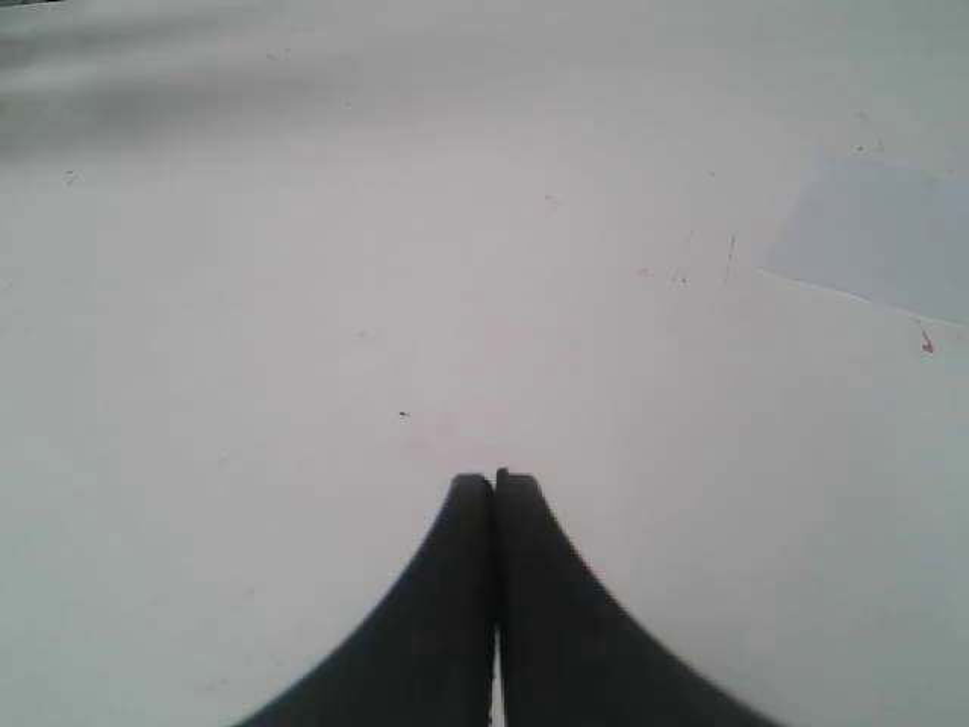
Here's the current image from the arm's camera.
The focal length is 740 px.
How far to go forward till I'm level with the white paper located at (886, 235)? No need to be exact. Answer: About 24 centimetres, forward only.
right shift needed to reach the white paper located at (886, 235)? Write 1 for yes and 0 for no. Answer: 1
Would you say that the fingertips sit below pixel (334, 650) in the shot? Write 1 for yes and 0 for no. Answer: 0.
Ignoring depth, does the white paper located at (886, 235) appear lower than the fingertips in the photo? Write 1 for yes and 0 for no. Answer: 0.
